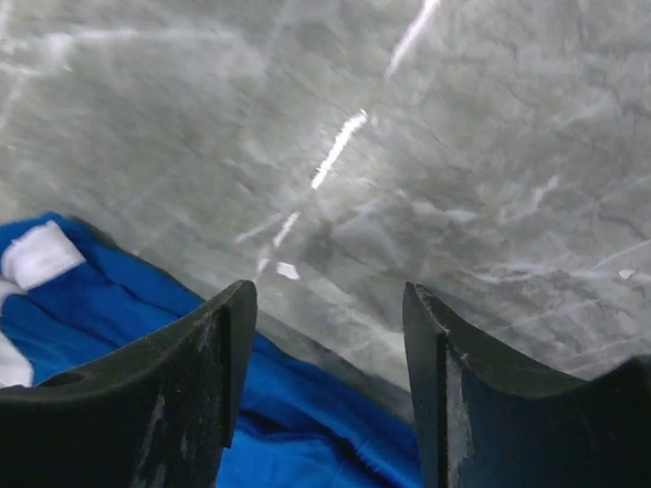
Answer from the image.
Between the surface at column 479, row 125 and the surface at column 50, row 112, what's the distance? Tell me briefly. Around 17.0 cm, point to point.
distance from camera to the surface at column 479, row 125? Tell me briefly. I'd say 12.6 cm.
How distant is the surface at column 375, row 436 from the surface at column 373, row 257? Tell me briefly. About 6.5 cm.
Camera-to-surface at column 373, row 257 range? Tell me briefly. It's about 15.5 cm away.
